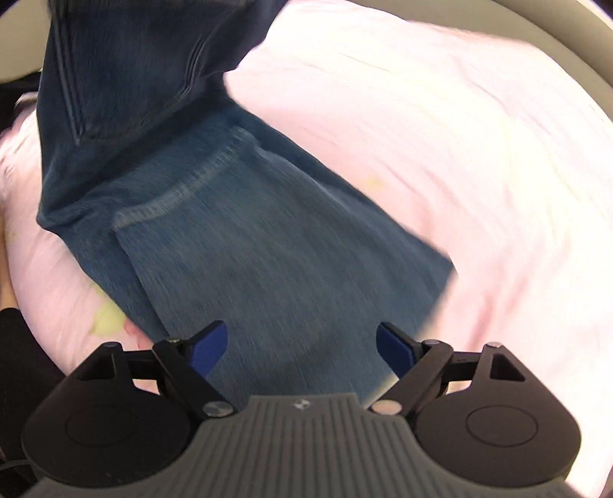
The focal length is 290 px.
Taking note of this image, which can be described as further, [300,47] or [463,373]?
[300,47]

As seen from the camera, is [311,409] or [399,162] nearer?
[311,409]

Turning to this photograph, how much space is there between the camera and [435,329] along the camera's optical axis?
0.216 m

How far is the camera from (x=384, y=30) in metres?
0.529

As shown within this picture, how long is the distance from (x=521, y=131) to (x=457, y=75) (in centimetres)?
18.9

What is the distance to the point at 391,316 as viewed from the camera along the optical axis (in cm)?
20.6

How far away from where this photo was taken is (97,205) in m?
0.217

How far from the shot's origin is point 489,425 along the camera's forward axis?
4.4cm

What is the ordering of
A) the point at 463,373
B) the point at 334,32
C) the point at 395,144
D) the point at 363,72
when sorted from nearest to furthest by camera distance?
the point at 463,373, the point at 395,144, the point at 363,72, the point at 334,32

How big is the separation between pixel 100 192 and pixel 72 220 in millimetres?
42

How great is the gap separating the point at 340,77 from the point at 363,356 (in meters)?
0.397

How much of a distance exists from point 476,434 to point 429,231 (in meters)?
0.238

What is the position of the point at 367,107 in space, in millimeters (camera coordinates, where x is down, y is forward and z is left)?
(-203, 343, -84)

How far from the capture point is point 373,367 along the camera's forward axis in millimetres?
180

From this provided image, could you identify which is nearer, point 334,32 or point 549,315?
point 549,315

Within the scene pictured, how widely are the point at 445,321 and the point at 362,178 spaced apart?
0.160m

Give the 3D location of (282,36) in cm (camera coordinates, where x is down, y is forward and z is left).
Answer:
(-44.7, 45.1, 4.8)

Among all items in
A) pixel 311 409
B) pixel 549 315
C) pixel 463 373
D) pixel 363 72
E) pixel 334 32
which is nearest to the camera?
pixel 311 409

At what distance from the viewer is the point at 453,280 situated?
0.235m

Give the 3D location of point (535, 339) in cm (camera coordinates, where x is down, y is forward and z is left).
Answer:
(8.1, 20.5, -22.5)

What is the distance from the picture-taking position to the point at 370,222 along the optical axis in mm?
248

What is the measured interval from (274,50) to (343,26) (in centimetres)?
25.5

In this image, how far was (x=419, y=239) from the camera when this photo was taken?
250mm
